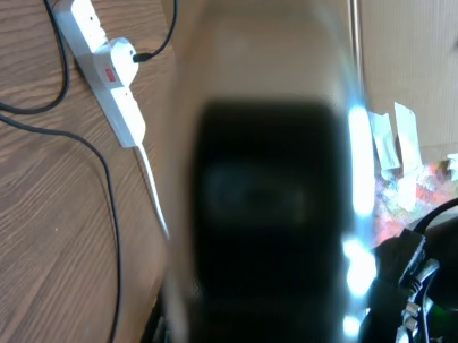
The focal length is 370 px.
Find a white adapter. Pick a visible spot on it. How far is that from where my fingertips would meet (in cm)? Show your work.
Where the fingertips would meet: pixel (261, 303), depth ~ 9.5 cm
White adapter: pixel (103, 57), depth ~ 44.1 cm
Forward = object depth - fingertip depth = 44.1 - 9.5 = 34.6 cm
Right of the fingertips ~ -19.3 cm
Down from the fingertips ~ -17.3 cm
Distance = sqrt(forward**2 + right**2 + down**2) = sqrt(34.6**2 + (-19.3)**2 + (-17.3)**2) = 43.2 cm
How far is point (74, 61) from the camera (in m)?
0.443
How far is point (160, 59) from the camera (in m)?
0.767
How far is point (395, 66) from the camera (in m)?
0.922
